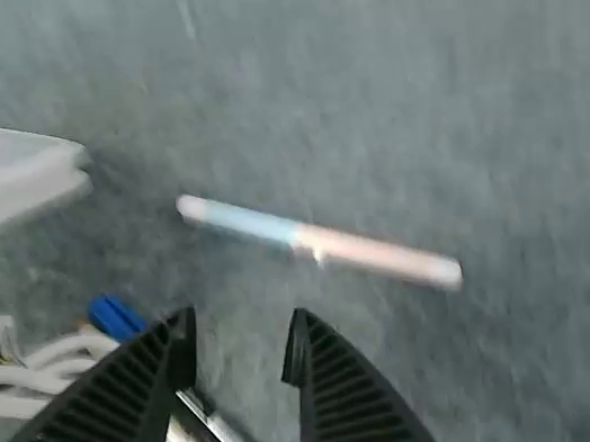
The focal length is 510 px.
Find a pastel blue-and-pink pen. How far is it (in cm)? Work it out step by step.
Location: (320, 242)
Opposite edges: (178, 211), (462, 279)
Apparent size = √((462 - 178)² + (279 - 211)²) = 292 px
Physical size ≈ 14.9 cm
Depth = focal length × physical size / apparent size = 510 × 14.9 / 292 = 26.0 cm
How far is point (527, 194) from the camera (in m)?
0.27
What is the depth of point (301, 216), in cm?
26.8
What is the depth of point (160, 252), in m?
0.27
